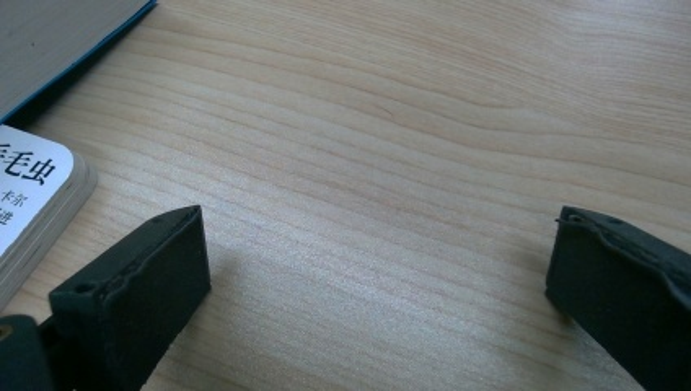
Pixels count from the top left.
### Report the depth value at point (x=585, y=351). In centimetres, please. No need to be exact.
9 cm

### Report the depth value at point (x=383, y=183). In centimetres, please. No need to be exact.
11 cm

### Report the depth value at point (x=587, y=41). In centimetres, please. No need to be exact.
14 cm

### Report the depth value at point (x=300, y=127). In centimetres, please. No need to be exact.
12 cm

